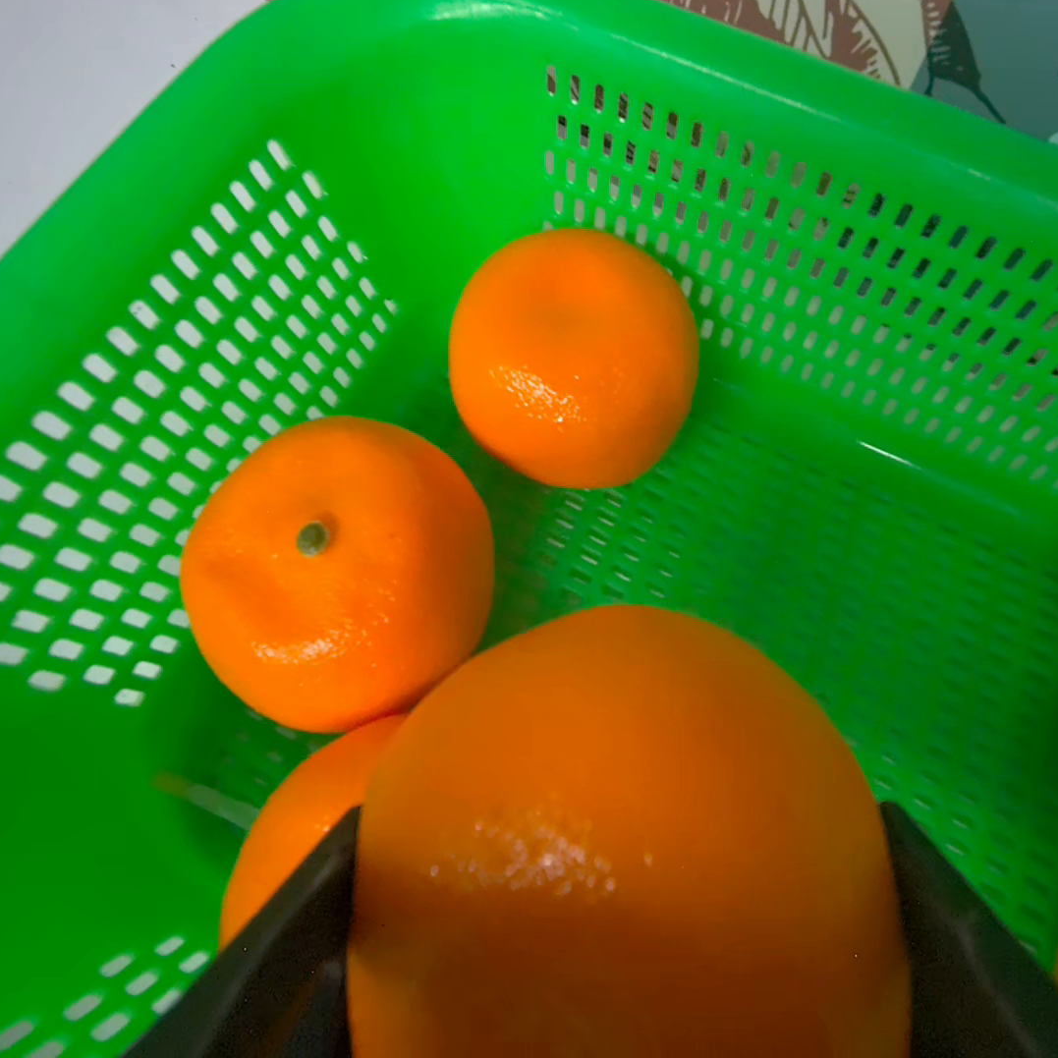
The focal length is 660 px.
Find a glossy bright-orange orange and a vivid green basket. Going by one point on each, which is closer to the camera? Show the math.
Glossy bright-orange orange: at (620, 747), depth ≈ 7.3 cm
Vivid green basket: at (705, 74), depth ≈ 16.9 cm
Depths: 7.3 < 16.9
Closer: glossy bright-orange orange
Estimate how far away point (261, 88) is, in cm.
16.1
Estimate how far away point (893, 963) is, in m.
0.07
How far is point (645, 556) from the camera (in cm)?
21.5
